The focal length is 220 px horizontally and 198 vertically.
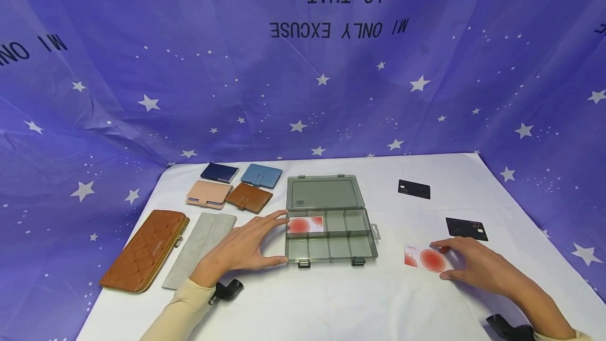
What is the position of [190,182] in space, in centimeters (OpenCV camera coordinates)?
(-32.6, 3.7, 64.0)

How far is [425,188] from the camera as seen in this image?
2.068ft

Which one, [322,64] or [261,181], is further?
[261,181]

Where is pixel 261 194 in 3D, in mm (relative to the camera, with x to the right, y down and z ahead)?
(-116, 71, 605)

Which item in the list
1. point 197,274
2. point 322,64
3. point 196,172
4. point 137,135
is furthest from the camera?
point 196,172

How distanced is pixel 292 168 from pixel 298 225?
206 mm

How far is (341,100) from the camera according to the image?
54.5 cm

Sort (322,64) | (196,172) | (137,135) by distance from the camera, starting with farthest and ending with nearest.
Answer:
1. (196,172)
2. (137,135)
3. (322,64)

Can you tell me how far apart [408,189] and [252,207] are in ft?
1.429

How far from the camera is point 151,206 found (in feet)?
1.948

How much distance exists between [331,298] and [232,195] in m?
0.357

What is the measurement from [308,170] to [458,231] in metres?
0.419

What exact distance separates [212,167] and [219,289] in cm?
38.2

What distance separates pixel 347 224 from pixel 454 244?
223 mm

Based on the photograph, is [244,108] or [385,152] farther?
[385,152]

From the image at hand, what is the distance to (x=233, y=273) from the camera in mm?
471

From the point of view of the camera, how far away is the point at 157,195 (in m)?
0.620

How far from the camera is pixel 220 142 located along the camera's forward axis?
644mm

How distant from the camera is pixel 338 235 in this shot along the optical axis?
1.734ft

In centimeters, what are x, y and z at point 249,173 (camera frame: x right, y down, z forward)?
(-16.2, 0.9, 65.9)

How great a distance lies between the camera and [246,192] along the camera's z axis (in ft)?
1.993

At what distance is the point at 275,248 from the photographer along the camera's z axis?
520mm

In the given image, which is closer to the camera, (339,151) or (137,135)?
(137,135)
